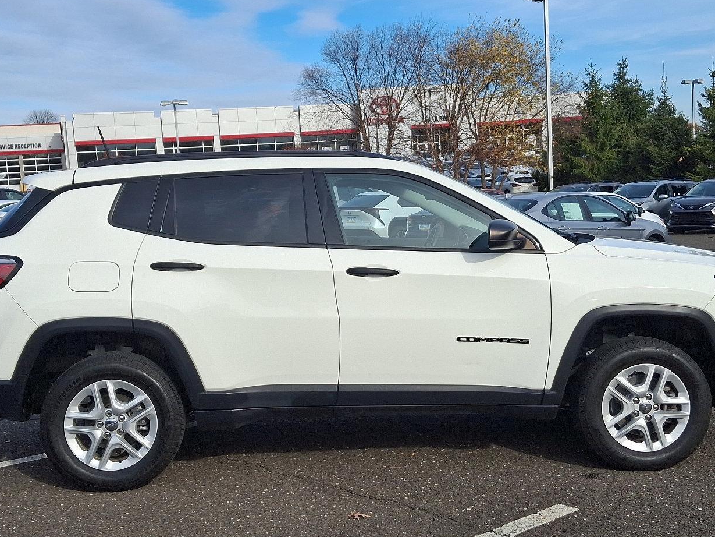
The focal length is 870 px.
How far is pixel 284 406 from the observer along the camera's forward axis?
15.6 feet

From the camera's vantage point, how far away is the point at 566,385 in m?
5.00

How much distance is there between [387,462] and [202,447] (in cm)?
125

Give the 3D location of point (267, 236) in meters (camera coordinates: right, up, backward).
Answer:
(-0.50, 0.18, -4.83)

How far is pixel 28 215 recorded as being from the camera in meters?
4.85

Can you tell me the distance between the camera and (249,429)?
19.8 ft

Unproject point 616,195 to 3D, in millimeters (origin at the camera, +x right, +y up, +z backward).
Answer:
(5086, 1420, -16981)

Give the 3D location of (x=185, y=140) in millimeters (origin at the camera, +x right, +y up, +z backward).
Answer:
(-13501, 10059, -67843)

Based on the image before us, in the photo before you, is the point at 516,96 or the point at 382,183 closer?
the point at 382,183

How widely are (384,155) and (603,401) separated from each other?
1910mm

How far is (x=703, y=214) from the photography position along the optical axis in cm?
2501

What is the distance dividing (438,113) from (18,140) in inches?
2022

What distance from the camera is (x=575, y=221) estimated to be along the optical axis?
49.9 ft

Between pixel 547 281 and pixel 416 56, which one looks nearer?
pixel 547 281

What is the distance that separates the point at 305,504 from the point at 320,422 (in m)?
1.62

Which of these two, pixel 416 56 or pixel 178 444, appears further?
pixel 416 56

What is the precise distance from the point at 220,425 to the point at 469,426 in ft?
6.21

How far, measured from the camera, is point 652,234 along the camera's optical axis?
1550cm

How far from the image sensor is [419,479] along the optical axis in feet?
15.9

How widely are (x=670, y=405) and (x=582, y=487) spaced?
71cm

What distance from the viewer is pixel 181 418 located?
4756 millimetres
